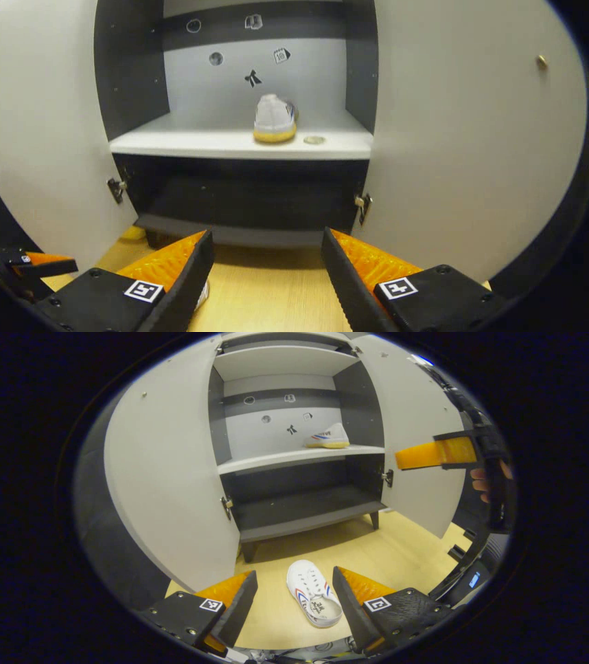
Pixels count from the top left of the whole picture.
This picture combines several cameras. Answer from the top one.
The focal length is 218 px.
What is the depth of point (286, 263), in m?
0.422
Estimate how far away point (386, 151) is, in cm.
24.4
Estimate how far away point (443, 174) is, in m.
0.136
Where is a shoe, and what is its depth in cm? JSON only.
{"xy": [274, 120], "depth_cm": 28.3}
